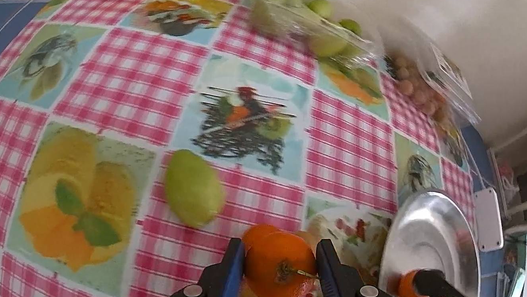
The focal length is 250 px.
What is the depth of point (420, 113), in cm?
37.4
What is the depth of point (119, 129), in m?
0.170
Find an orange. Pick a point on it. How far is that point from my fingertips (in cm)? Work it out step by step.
Where the fingertips would meet: pixel (277, 243), depth: about 13.1 cm
Orange: pixel (274, 260), depth: about 10.8 cm
Forward = object depth - fingertip depth = 10.8 - 13.1 = -2.3 cm
Right of the fingertips: about -0.1 cm
Down from the fingertips: about 0.2 cm
Straight-line distance = sqrt(forward^2 + right^2 + down^2) = sqrt((-2.3)^2 + (-0.1)^2 + 0.2^2) = 2.3 cm
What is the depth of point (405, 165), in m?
0.295
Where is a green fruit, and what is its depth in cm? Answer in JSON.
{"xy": [194, 191], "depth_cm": 14.8}
